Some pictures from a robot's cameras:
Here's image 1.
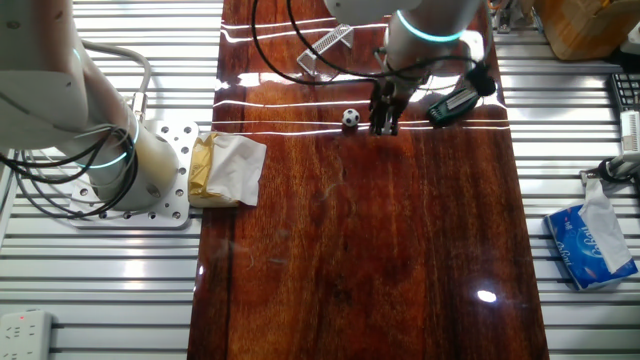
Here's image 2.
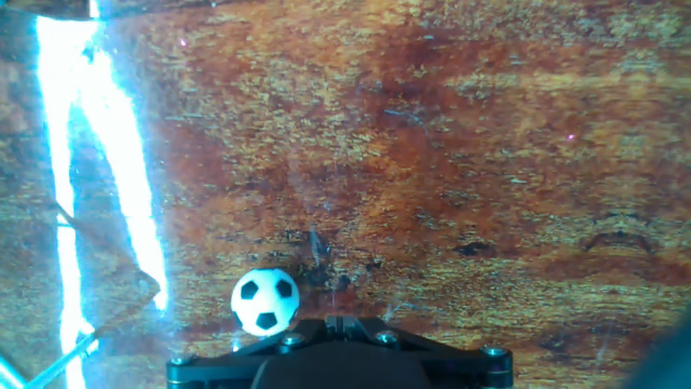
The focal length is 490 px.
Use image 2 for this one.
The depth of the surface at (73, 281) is 28.4 centimeters.
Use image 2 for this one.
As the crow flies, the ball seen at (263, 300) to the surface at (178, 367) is 13.3 centimeters.
